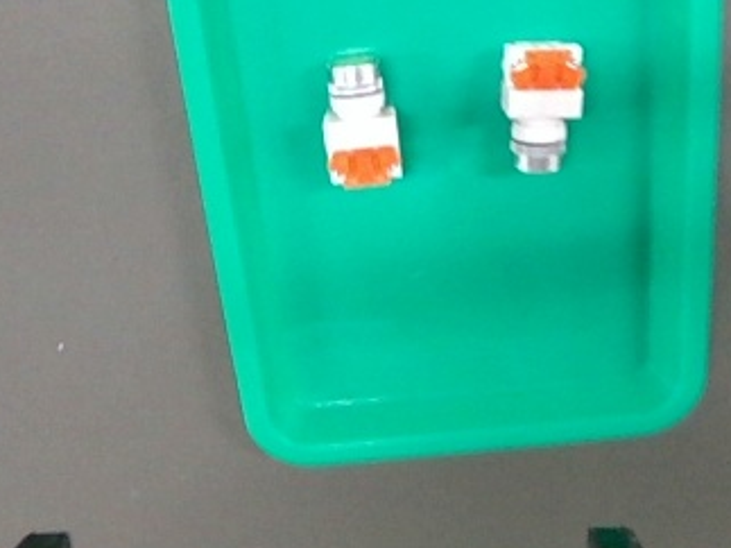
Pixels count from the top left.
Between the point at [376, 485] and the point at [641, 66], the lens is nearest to the point at [641, 66].
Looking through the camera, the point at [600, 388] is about 20.4in away.
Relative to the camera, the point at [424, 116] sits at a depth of 18.3in.
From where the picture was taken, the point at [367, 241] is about 19.4in away.
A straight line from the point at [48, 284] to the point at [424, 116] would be 9.2in long.
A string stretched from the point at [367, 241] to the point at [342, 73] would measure 4.0in.
